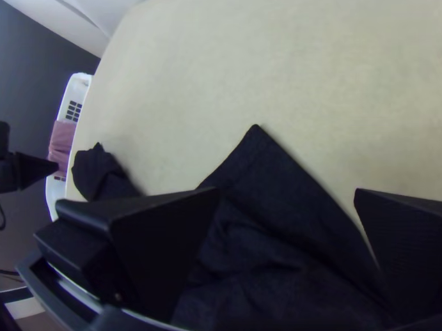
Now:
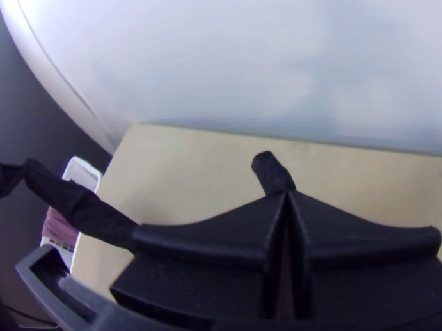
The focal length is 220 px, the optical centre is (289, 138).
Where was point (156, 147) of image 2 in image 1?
[151, 16]
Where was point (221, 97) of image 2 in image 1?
out of view
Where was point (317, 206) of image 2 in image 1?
on the gripper
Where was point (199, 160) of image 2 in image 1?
[203, 7]
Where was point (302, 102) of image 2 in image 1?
out of view
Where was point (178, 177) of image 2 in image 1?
[172, 36]
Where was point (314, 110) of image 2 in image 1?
out of view
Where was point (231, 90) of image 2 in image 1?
out of view
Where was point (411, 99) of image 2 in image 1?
out of view
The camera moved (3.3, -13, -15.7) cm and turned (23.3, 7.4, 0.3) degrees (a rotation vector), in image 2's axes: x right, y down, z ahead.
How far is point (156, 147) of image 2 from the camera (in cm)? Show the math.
Same point in image 1: (151, 16)
Lens distortion: too large to triangulate
Estimated depth ≈ 52.4 cm
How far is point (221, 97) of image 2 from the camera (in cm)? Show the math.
Same point in image 1: out of view, so can't triangulate
Estimated depth ≈ 44.7 cm
